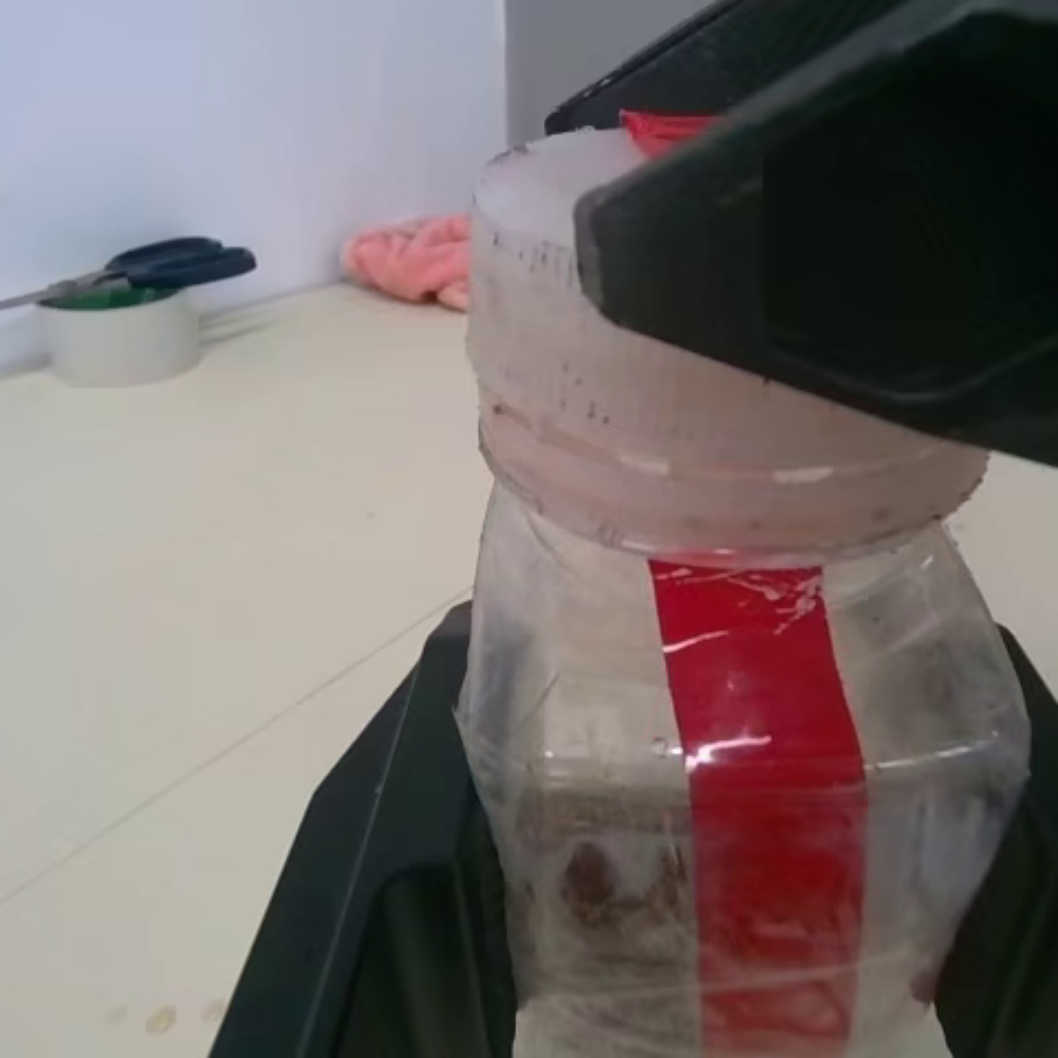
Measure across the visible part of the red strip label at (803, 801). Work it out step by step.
Actual size ≈ 1.1 cm
Opposite edges: (694, 814), (865, 795)
Size in pixels = √((865 - 694)² + (814 - 795)²) = 172 px
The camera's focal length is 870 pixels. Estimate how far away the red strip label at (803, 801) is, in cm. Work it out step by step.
Distance = focal length · actual size / size in pixels = 870 · 1.1 / 172 = 5.6 cm
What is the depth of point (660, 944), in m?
0.06
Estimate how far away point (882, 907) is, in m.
0.06
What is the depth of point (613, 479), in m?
0.06
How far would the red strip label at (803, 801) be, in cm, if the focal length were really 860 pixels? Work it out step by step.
Distance = focal length · actual size / size in pixels = 860 · 1.1 / 172 = 5.5 cm
